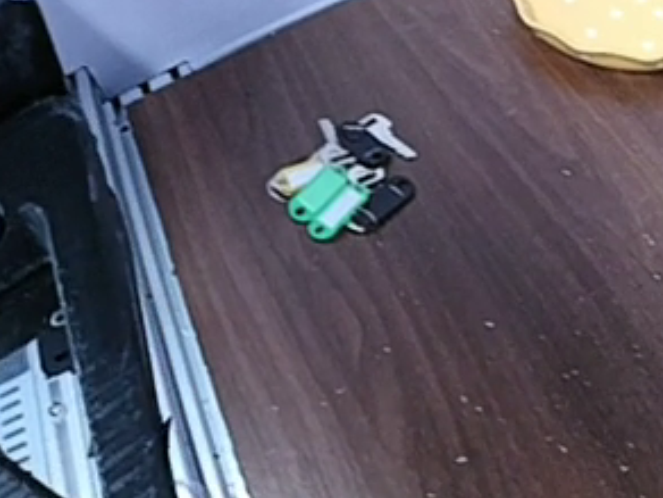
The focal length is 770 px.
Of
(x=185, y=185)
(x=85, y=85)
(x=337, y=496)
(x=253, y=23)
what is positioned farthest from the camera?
(x=253, y=23)

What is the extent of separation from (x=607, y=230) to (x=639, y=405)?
0.378 ft

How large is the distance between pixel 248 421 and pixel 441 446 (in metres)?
0.115

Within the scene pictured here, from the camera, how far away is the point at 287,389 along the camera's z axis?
0.449 metres

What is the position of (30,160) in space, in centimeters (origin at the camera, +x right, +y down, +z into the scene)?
(-4.7, -1.4, 11.5)

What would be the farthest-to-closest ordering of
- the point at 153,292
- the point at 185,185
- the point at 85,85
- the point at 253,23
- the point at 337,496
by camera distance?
the point at 253,23 → the point at 85,85 → the point at 185,185 → the point at 153,292 → the point at 337,496

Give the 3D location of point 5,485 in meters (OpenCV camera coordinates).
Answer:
(-0.047, 0.035, 0.102)

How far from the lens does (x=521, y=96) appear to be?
534mm

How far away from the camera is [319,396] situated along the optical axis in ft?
1.446

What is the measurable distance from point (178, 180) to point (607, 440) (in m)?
0.354

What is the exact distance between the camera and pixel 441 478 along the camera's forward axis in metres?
0.396

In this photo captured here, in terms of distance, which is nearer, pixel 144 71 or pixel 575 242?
pixel 575 242

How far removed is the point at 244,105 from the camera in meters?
0.597

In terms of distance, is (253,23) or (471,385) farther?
(253,23)

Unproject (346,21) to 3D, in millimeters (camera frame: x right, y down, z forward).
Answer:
(15, -189, 627)

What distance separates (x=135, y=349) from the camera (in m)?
0.113

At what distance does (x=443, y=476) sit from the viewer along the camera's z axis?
39.7cm

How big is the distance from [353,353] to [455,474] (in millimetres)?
97

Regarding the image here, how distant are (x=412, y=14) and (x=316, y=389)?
33.0 centimetres

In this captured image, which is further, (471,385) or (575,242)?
(575,242)

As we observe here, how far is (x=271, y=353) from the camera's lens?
465mm

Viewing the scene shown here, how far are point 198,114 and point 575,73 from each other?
0.960ft

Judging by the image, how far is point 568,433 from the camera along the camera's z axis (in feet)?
1.290
